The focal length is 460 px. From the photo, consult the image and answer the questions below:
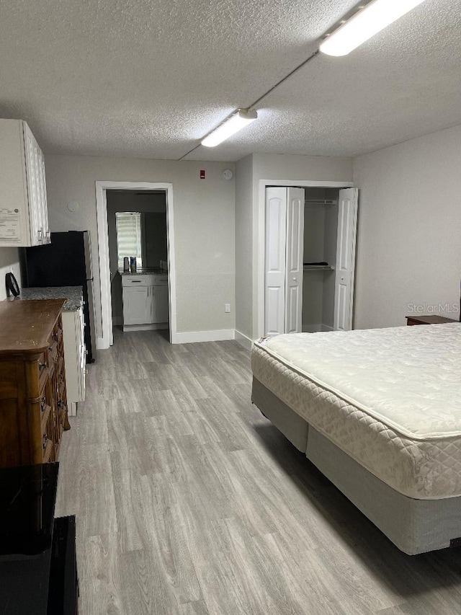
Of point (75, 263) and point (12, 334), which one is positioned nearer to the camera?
point (12, 334)

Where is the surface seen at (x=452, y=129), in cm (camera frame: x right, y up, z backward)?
(202, 162, -416)

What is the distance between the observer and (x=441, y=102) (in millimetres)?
3350

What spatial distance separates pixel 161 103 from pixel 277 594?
304 centimetres

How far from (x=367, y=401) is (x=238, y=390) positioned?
2289 millimetres

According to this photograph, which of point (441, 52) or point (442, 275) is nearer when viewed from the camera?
point (441, 52)

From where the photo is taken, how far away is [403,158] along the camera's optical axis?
190 inches

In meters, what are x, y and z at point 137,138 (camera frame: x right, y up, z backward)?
(-0.90, 1.63, -4.43)

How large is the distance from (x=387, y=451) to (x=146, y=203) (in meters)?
6.07

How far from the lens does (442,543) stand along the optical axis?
1832 mm

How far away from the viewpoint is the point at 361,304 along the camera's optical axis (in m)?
5.77

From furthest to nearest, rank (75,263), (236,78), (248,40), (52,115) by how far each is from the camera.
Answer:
(75,263) > (52,115) > (236,78) > (248,40)

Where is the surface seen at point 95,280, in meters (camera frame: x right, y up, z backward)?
(-1.68, 0.34, -5.68)

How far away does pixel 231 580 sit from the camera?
76.1 inches

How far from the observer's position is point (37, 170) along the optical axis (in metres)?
3.89

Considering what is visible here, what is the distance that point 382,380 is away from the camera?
237cm

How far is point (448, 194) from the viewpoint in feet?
14.0

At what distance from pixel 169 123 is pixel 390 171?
259cm

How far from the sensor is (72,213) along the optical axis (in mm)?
5527

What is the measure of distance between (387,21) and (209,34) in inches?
31.5

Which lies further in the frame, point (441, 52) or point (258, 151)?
point (258, 151)

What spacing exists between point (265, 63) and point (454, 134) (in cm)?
245

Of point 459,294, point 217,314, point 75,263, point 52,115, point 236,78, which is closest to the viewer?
point 236,78
